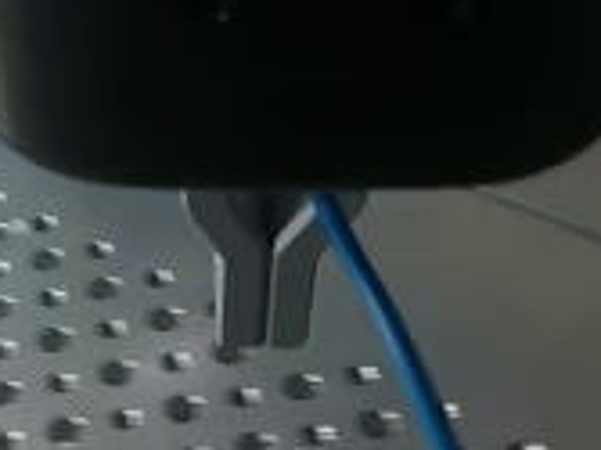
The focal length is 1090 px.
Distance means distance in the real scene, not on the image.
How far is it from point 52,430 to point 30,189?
0.276 feet

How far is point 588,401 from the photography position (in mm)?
251

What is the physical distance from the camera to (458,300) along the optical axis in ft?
0.893

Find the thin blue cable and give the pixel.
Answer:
(430, 430)

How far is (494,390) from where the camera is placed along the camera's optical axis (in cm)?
25.3

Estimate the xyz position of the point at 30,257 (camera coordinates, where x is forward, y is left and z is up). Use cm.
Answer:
(28.8, 7.2, -0.9)

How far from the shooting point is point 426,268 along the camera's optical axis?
0.280 meters

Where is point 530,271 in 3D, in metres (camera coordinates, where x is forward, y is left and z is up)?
(0.278, -0.056, -0.012)

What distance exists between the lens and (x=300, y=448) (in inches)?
9.57

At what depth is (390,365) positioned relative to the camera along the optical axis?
0.845 feet

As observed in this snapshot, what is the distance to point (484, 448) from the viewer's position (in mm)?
242

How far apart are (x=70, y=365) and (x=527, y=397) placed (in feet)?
0.352

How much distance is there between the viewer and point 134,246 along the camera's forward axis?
0.289 meters
